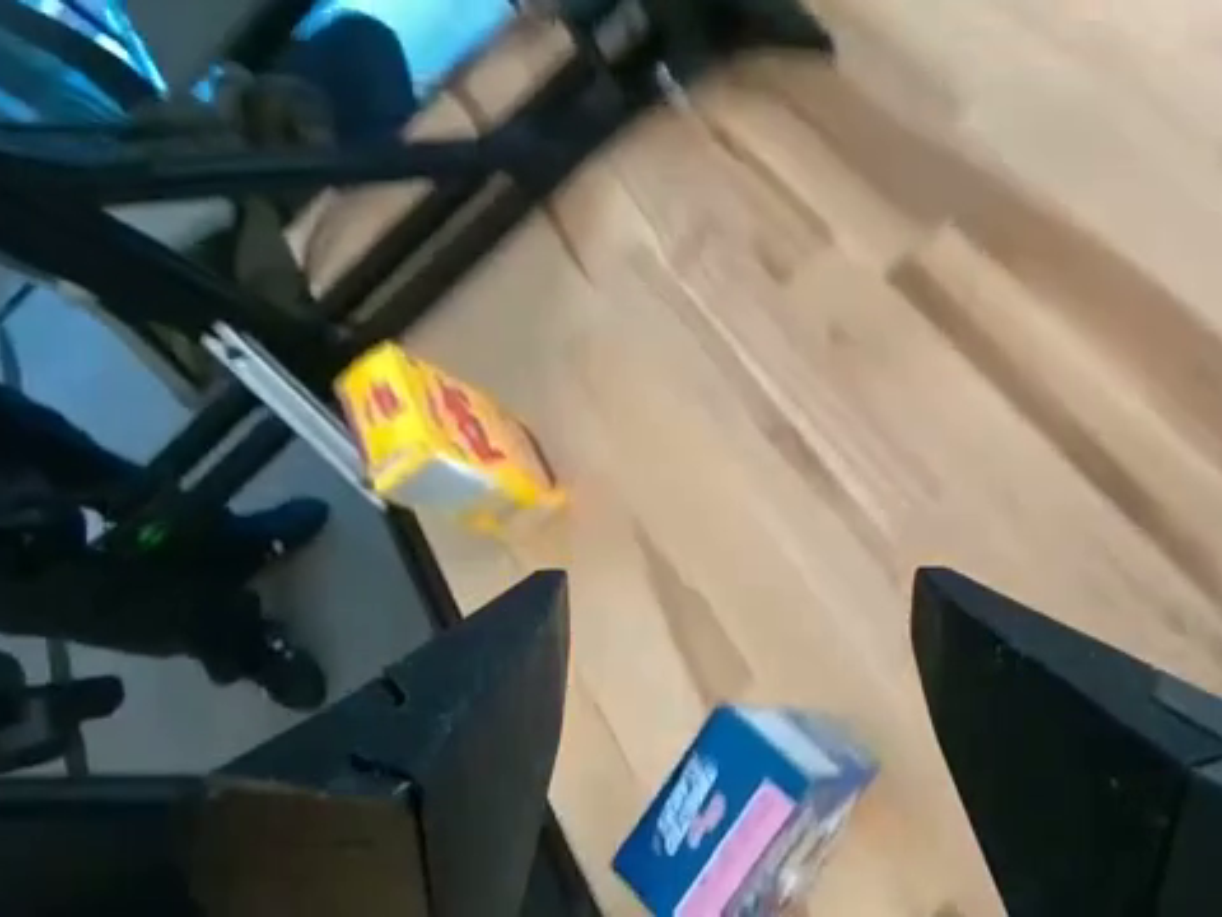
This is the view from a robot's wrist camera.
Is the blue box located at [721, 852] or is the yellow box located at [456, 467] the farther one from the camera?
Of the two, the blue box located at [721, 852] and the yellow box located at [456, 467], the farther is the yellow box.
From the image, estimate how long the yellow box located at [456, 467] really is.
In the real world, the longest dimension of the yellow box located at [456, 467] is about 13.2 cm.
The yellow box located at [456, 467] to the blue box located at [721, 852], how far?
From the yellow box located at [456, 467] to the blue box located at [721, 852] it is 22.2 cm.
